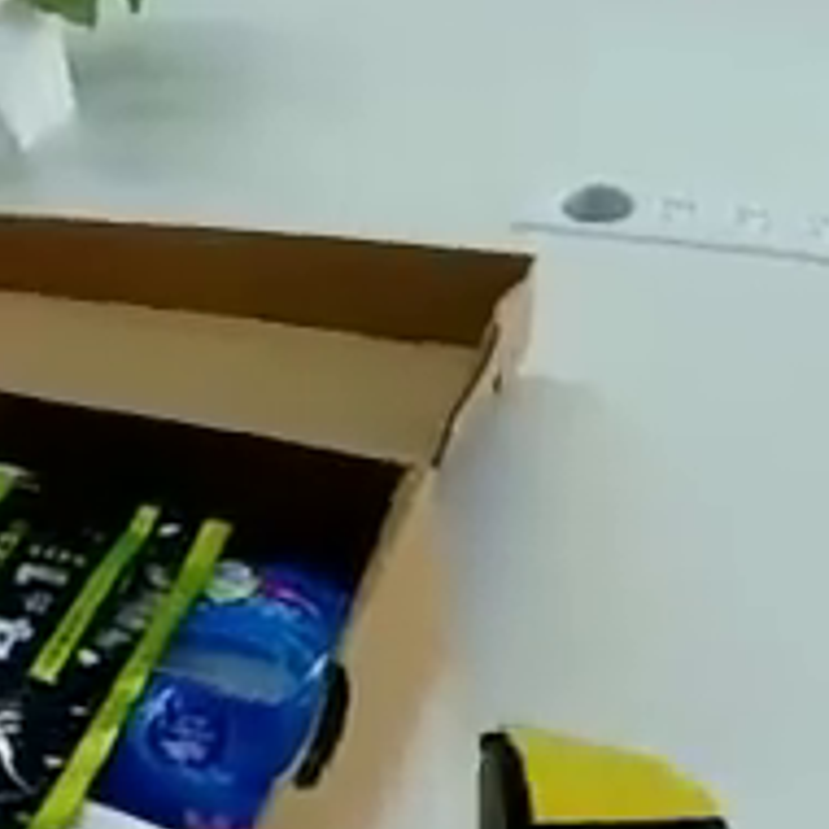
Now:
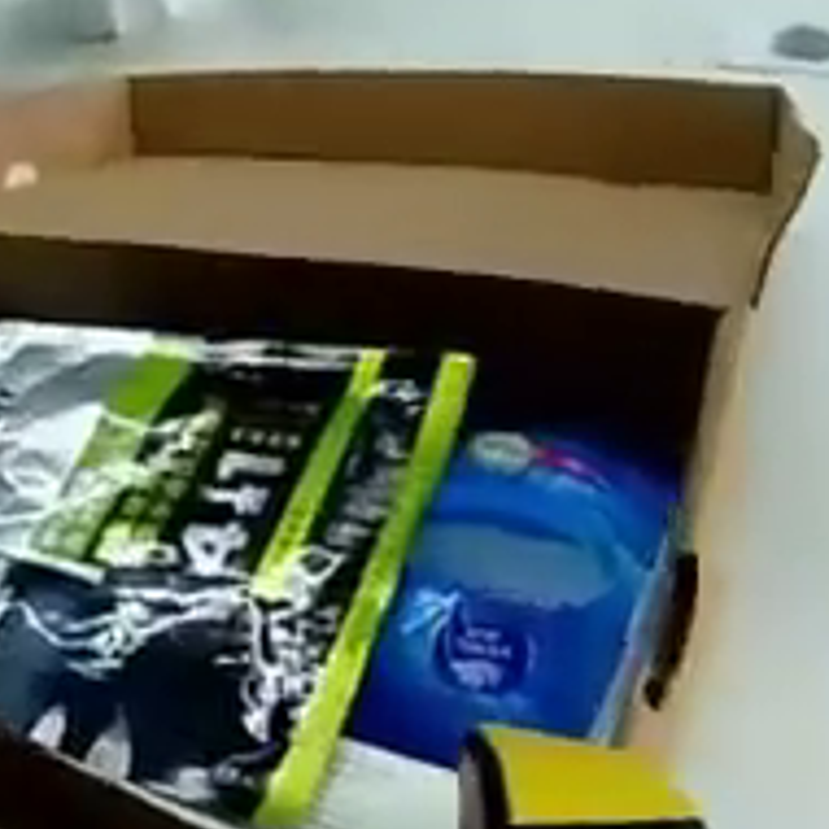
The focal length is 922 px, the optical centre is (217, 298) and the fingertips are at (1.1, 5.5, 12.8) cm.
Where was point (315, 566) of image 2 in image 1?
[82, 661]
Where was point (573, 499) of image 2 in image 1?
[277, 622]
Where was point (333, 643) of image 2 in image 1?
[90, 723]
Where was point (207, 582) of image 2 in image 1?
out of view
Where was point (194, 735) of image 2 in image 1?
out of view
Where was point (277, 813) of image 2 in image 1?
out of view
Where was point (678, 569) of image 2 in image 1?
[333, 682]
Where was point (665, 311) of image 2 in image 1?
[364, 465]
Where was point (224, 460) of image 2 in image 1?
[21, 568]
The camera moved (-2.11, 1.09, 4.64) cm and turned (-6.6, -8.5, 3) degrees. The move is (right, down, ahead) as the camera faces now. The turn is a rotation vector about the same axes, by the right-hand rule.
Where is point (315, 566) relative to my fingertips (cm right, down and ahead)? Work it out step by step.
In image 1: (82, 661)
Lens distortion: too large to triangulate
Depth: about 18.7 cm
Right of the camera: about 2.1 cm
Down from the camera: about 5.6 cm
Offset = (right, down, depth) - fingertips = (2.1, 5.6, 18.7) - (1.1, 5.5, 12.8) = (1.0, 0.1, 5.9) cm
Between the fingers? no
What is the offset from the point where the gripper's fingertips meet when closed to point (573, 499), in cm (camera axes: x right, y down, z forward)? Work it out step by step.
In image 1: (277, 622)
Lens distortion: too large to triangulate
Depth: about 18.5 cm
Right of the camera: about 7.7 cm
Down from the camera: about 4.3 cm
Offset = (right, down, depth) - fingertips = (7.7, 4.3, 18.5) - (1.1, 5.5, 12.8) = (6.6, -1.2, 5.7) cm
Between the fingers? no
